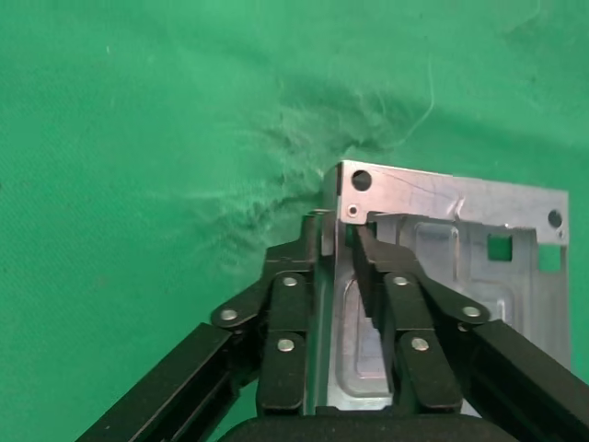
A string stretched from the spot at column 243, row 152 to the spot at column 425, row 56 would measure 104mm.
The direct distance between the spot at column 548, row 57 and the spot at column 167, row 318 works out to 238mm.
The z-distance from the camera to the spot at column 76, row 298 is 150mm.
